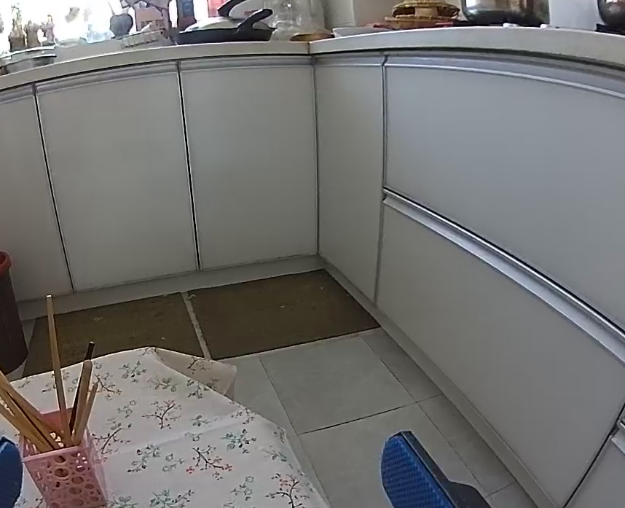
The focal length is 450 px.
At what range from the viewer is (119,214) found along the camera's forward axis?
1225 millimetres

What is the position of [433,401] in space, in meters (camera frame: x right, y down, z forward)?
(0.297, 0.329, 0.993)

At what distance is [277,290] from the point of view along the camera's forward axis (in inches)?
57.45

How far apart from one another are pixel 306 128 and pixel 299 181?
0.169 metres

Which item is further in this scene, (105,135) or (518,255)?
(105,135)

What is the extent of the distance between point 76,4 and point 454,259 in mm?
1661

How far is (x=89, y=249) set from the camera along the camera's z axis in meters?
1.223

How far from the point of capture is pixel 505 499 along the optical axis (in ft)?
2.379

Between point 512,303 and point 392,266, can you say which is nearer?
point 512,303

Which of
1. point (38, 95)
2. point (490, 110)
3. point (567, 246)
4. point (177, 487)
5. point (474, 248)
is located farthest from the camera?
point (38, 95)

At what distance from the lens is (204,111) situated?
122.1cm

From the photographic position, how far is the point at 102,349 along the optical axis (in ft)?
3.665

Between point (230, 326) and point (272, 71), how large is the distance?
75.8 centimetres

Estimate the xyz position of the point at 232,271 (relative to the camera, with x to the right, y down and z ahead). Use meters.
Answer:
(-0.263, 0.057, 1.459)

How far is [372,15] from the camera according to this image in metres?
1.532

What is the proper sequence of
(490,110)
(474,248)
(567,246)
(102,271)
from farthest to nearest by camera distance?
(102,271), (474,248), (490,110), (567,246)

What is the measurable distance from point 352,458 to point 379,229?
1.841ft

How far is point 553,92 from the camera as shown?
566mm

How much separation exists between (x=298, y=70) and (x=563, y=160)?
90.3cm

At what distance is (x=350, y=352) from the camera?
3.822ft

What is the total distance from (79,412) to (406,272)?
805 mm

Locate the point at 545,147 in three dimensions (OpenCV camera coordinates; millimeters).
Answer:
(363, -169, 611)

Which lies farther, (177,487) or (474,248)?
(474,248)
